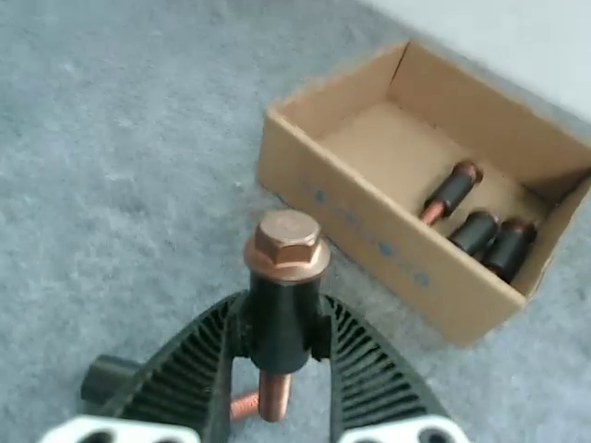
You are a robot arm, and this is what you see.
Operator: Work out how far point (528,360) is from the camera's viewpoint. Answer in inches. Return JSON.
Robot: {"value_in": 9}
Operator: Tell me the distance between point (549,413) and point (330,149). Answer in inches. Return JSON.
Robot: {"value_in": 8}
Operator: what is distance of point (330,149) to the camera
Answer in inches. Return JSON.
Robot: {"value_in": 11}
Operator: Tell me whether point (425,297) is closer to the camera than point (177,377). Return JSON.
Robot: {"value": false}
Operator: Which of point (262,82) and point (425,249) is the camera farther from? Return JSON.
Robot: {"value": "point (262,82)"}
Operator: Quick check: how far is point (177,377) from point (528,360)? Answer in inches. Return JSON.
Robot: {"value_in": 8}
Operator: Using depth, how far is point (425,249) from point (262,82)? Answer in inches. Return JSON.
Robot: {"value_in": 8}
